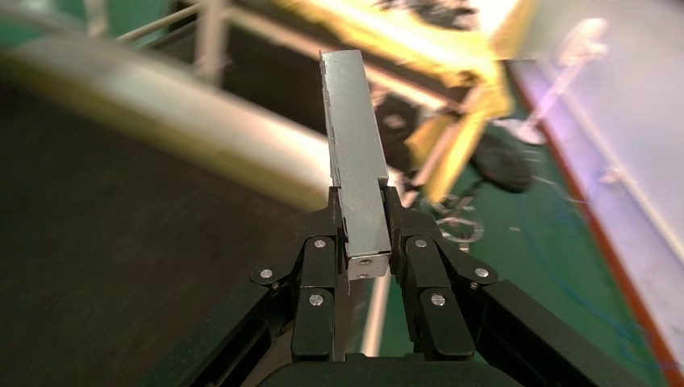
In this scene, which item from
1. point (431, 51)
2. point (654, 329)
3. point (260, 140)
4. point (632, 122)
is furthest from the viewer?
point (632, 122)

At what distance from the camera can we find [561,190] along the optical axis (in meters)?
2.411

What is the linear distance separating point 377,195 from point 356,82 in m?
0.076

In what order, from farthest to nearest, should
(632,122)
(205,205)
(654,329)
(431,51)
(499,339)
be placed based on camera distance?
(632,122)
(654,329)
(431,51)
(205,205)
(499,339)

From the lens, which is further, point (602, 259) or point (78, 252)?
point (602, 259)

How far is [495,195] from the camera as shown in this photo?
2.003 meters

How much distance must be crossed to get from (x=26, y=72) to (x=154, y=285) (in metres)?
0.303

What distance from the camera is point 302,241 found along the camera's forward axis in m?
0.126

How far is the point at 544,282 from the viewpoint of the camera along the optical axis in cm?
168.0

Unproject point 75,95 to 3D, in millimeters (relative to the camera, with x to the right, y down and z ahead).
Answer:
(-302, -116, 393)

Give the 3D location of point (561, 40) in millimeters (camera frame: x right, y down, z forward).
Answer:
(1778, -1277, 2822)

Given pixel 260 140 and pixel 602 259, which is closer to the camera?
pixel 260 140

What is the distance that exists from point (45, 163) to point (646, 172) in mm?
2621

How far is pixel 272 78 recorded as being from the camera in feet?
4.161

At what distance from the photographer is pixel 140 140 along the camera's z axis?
0.388m

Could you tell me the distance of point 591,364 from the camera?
7.5cm

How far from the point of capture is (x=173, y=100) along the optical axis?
504 mm

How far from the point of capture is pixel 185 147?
40.5 cm

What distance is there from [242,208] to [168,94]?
0.252 m

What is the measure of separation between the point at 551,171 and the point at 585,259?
31.64 inches

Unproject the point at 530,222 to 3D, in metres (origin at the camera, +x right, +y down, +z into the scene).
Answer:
(1.063, 0.138, 1.979)

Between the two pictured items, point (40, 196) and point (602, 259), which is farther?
point (602, 259)

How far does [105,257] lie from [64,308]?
0.158 feet
